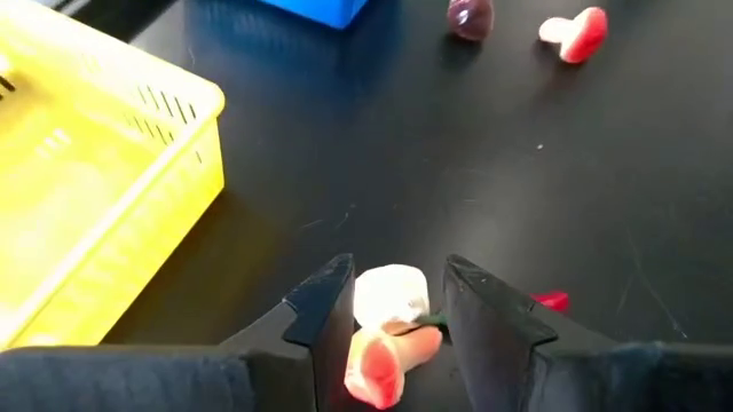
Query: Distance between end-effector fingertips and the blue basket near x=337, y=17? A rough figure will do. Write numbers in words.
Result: seventeen centimetres
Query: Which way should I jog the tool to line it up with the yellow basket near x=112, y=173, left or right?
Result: left
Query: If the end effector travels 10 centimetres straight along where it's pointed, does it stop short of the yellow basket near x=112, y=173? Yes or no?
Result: no
